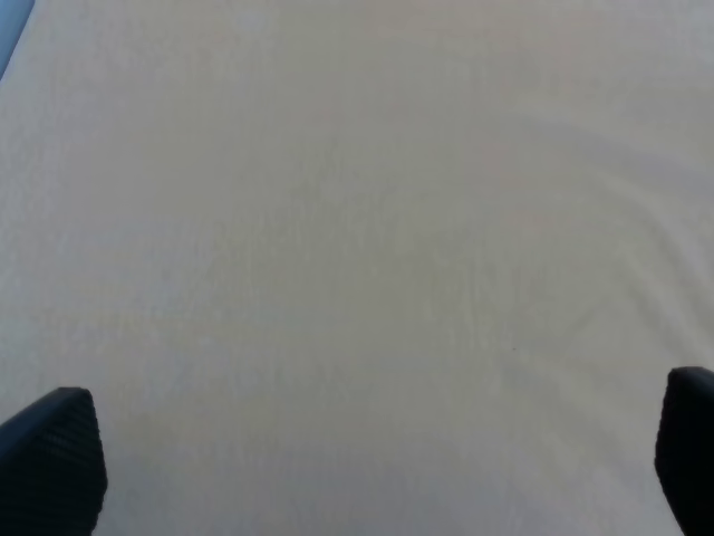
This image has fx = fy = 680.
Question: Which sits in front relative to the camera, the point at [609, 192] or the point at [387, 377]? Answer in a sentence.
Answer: The nearer to the camera, of the point at [609, 192] and the point at [387, 377], is the point at [387, 377].

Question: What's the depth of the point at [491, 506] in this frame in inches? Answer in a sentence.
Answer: Relative to the camera, the point at [491, 506] sits at a depth of 13.4 inches.

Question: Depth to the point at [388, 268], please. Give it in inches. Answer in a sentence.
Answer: The camera's distance to the point at [388, 268] comes out to 16.2 inches.

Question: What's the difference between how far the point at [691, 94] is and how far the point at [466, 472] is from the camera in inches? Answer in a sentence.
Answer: From the viewpoint, the point at [691, 94] is farther than the point at [466, 472] by approximately 5.9 inches.

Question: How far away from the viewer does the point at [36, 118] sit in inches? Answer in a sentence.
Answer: Along the camera's viewing axis, the point at [36, 118] is 18.4 inches out.

